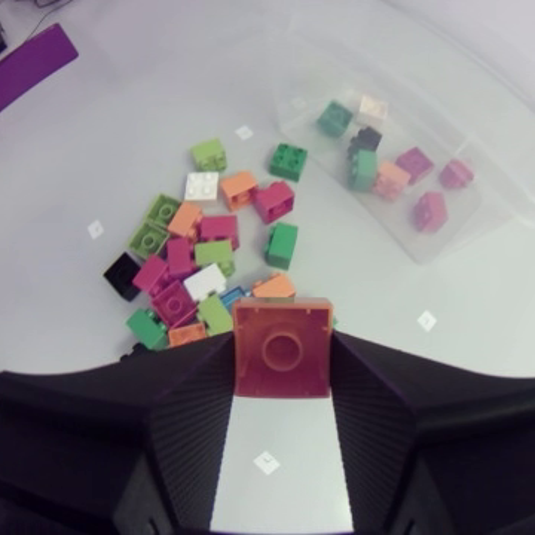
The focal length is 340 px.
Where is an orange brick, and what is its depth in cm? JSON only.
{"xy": [238, 186], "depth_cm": 30.7}
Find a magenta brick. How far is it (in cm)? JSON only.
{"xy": [219, 225], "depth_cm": 29.0}
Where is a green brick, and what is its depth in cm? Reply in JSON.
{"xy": [289, 158], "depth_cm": 33.8}
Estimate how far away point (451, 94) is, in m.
0.309
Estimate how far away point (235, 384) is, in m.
0.098
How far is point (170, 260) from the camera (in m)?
0.276
